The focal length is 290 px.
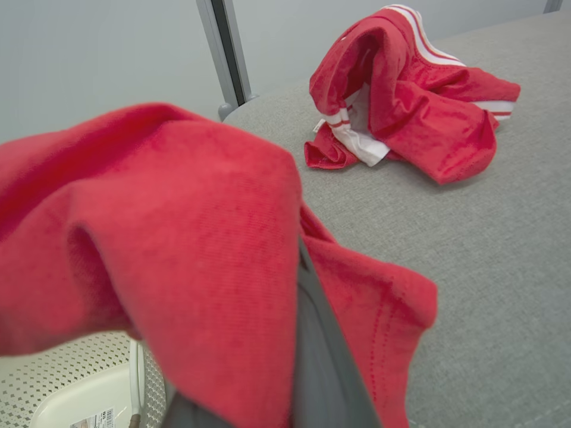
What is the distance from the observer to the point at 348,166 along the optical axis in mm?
280

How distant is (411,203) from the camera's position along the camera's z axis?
23.5 centimetres

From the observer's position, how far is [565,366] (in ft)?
0.518

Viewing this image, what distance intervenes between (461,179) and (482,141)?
40 mm

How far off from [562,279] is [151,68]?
0.753 meters

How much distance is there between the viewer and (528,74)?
0.346m

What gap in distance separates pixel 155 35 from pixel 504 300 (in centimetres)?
73.1

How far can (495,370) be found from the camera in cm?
16.0

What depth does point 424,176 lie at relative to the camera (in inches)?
9.83

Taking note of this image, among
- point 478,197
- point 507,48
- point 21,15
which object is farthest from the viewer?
point 21,15

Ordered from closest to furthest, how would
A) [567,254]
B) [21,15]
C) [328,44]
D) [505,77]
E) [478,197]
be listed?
1. [567,254]
2. [478,197]
3. [505,77]
4. [21,15]
5. [328,44]

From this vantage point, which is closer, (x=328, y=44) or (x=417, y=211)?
(x=417, y=211)

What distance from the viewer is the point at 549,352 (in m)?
0.161

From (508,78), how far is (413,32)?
7.23 inches

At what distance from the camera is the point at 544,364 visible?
159 mm

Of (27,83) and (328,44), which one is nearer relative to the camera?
(27,83)

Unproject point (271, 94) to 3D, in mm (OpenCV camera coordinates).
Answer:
(-23, -191, 461)

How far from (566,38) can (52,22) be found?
882mm

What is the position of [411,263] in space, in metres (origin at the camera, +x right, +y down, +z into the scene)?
(0.087, 0.034, 0.203)

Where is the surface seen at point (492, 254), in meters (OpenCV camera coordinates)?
(0.139, 0.027, 0.197)

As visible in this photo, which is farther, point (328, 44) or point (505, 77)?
point (328, 44)

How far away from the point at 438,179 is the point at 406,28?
130 millimetres

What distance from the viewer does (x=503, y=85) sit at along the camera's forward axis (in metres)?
0.252
